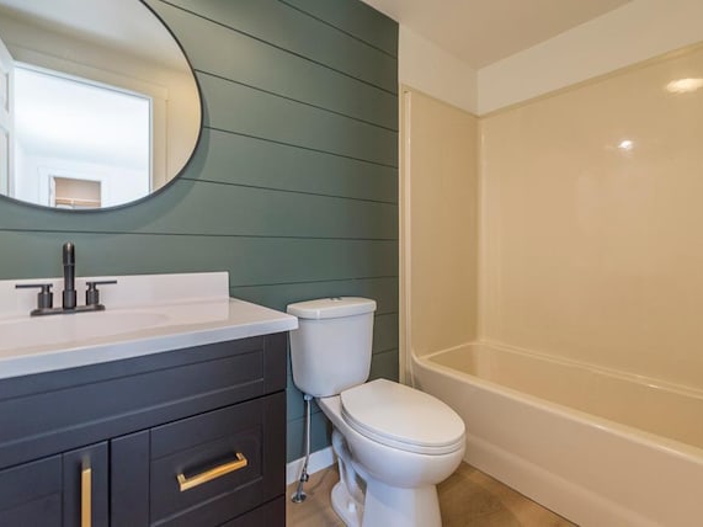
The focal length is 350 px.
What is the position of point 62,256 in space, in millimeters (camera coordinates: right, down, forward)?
(-880, -21, 1055)

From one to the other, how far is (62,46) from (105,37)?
13 centimetres

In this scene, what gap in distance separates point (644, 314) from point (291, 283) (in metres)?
1.78

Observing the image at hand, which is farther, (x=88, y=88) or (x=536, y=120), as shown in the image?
(x=536, y=120)

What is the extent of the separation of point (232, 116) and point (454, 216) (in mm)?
1480

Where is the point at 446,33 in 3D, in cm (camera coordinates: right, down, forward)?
(55, -134, 201)

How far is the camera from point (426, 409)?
1.27 metres

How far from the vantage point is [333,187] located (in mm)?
1686

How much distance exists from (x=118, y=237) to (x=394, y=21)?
1.78 metres

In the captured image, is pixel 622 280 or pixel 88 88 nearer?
pixel 88 88

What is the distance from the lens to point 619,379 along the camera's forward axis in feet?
5.88

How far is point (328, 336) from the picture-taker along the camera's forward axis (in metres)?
1.41

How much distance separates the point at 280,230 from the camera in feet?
4.96

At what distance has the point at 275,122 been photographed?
1487 millimetres

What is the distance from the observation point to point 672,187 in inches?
65.2

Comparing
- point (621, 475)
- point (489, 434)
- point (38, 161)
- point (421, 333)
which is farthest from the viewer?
point (421, 333)

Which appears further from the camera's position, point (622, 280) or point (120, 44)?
point (622, 280)

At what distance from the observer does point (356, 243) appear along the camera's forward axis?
1787 millimetres

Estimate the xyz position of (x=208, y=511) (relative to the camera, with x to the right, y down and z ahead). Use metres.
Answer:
(-0.33, 0.58, 0.81)

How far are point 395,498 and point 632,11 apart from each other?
97.6 inches

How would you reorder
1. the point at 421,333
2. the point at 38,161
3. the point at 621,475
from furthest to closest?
the point at 421,333
the point at 621,475
the point at 38,161

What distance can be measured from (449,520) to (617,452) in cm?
67

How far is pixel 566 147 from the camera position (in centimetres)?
202
